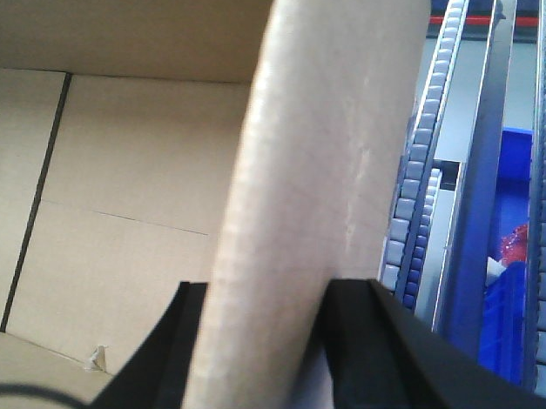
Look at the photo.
Q1. Depth reading at pixel x=118, y=31? Answer in a sentence.
A1. From the viewpoint of this photo, pixel x=118, y=31 is 12.0 inches away.

Q2. how far away is pixel x=124, y=198 from the camera in this shot
Answer in a sentence.
A2. The depth of pixel x=124, y=198 is 15.1 inches.

Q3. what's the real distance pixel x=46, y=381 to pixel x=112, y=365
Answer in a sentence.
A3. Taking depth into account, pixel x=46, y=381 and pixel x=112, y=365 are 2.0 inches apart.

Q4. Distance between pixel x=118, y=31 and pixel x=198, y=150 please
Answer in a sentence.
A4. The segment joining pixel x=118, y=31 and pixel x=198, y=150 has a length of 4.3 inches.

Q5. What distance is there between pixel x=287, y=188 and pixel x=124, y=198? Answer in a sentence.
A5. As the crow flies, pixel x=287, y=188 to pixel x=124, y=198 is 13.2 inches.

Q6. Compute the depth of pixel x=198, y=150 in camera coordinates. Answer in a sentence.
A6. The image puts pixel x=198, y=150 at a depth of 14.4 inches.

Q7. please estimate depth for pixel x=86, y=98
Answer in a sentence.
A7. The depth at pixel x=86, y=98 is 16.2 inches.

